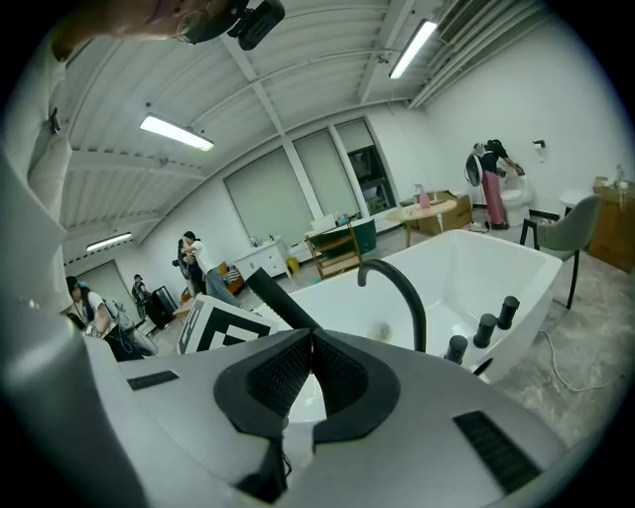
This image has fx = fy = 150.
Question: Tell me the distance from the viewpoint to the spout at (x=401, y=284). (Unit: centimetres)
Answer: 23.4cm.

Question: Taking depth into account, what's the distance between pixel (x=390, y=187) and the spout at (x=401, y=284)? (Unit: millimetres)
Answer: 3450mm.

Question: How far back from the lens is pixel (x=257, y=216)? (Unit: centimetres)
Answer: 310.8cm.

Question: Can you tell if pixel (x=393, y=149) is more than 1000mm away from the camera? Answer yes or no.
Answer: Yes.

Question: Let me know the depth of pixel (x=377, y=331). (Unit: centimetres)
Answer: 83.2cm.

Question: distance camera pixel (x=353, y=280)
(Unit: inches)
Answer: 35.2in.

